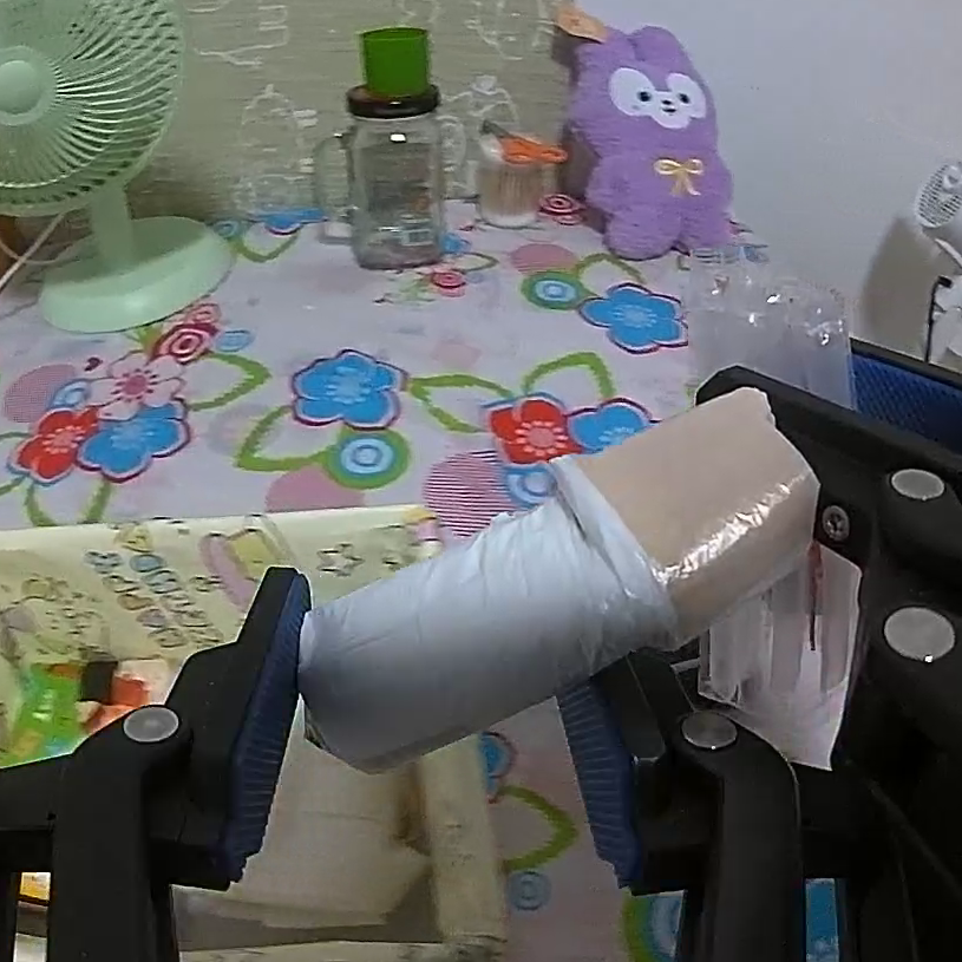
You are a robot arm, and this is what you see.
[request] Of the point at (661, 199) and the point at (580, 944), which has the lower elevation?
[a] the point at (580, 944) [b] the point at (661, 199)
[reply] [a]
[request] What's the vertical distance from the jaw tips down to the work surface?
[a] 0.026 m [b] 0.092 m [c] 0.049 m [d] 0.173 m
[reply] [d]
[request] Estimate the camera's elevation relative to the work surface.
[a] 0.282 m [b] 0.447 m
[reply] [a]
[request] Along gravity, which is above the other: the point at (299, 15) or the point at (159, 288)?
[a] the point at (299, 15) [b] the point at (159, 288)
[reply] [a]
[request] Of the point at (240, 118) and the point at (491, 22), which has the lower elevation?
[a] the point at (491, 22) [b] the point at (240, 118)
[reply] [b]
